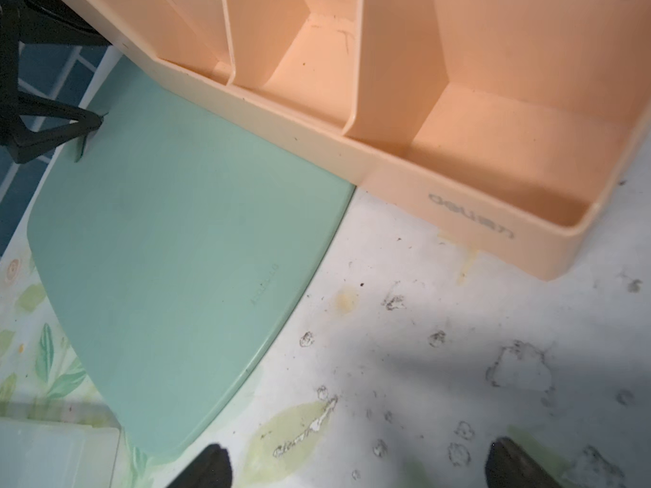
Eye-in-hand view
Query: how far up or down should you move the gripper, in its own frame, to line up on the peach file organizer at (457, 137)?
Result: 7.1 cm up
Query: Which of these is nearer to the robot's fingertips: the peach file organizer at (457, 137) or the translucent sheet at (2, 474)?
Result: the peach file organizer
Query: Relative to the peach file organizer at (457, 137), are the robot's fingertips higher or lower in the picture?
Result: lower
